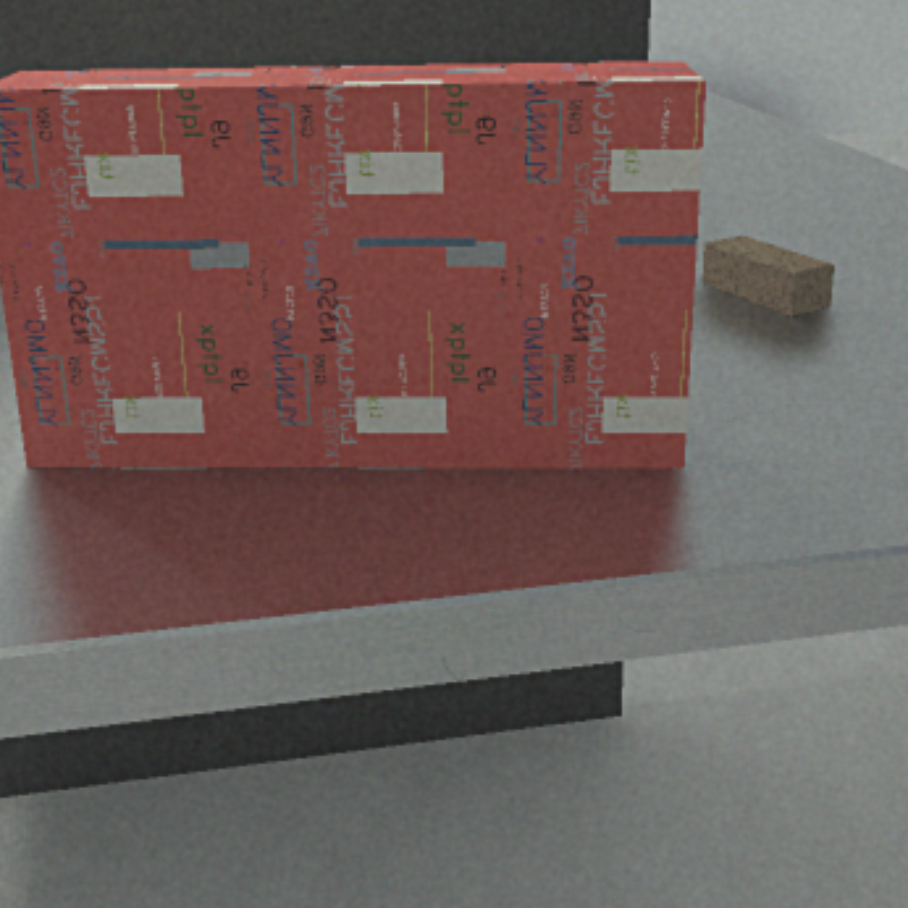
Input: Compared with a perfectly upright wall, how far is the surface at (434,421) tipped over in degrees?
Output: Roughly 0 deg.
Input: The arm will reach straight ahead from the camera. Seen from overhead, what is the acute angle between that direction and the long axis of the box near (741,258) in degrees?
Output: Roughly 30 deg.
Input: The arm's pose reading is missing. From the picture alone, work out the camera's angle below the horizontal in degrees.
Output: Roughly 25 deg.
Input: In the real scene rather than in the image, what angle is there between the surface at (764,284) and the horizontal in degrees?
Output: Roughly 90 deg.
